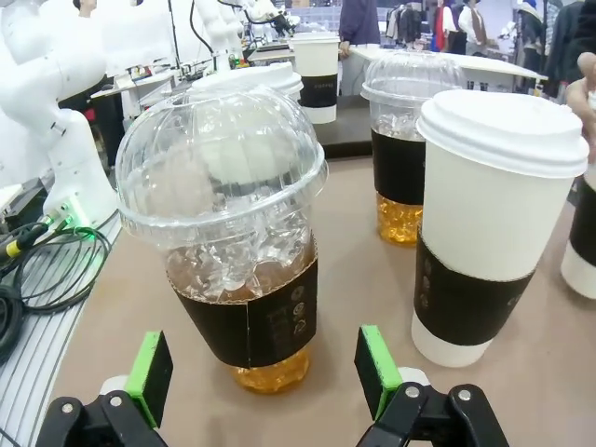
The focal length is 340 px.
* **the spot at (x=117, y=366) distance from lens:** 220mm
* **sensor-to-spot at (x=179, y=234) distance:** 105mm
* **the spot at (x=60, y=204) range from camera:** 595mm
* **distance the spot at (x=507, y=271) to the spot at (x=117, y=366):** 267mm
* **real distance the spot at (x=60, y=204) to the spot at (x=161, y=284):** 498mm
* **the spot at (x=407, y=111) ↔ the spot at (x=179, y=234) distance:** 194mm
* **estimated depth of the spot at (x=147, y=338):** 113mm
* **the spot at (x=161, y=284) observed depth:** 295mm
